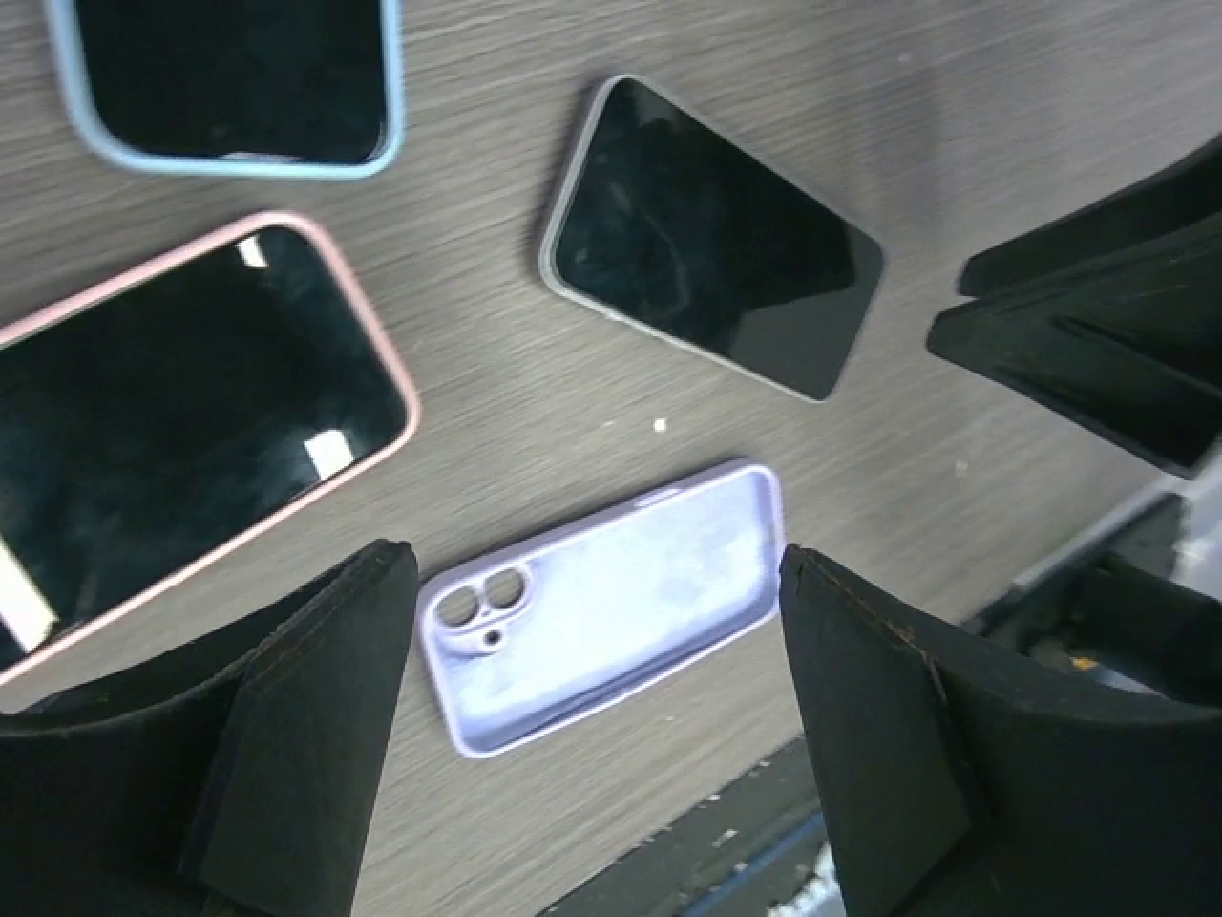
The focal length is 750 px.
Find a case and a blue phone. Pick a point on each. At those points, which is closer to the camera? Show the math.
Case: at (634, 591), depth ≈ 29.5 cm
Blue phone: at (184, 86), depth ≈ 17.6 cm
Comparison: 17.6 < 29.5
Answer: blue phone
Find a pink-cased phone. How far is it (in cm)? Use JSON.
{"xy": [20, 591], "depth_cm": 18.9}
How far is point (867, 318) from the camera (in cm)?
31.8
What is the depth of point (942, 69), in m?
0.30
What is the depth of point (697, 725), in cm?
33.9
